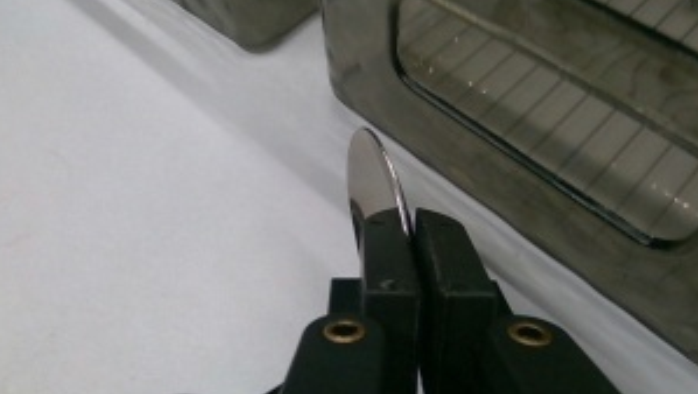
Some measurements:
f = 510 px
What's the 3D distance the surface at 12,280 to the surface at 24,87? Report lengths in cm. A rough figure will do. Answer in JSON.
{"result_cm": 9}
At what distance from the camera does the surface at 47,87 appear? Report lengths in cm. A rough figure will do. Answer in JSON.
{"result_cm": 20}
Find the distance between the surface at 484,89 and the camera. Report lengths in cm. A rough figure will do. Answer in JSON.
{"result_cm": 18}
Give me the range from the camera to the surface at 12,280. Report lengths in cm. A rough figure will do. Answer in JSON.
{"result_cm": 15}
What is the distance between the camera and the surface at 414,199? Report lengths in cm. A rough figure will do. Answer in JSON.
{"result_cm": 16}
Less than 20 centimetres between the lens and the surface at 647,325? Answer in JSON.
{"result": true}
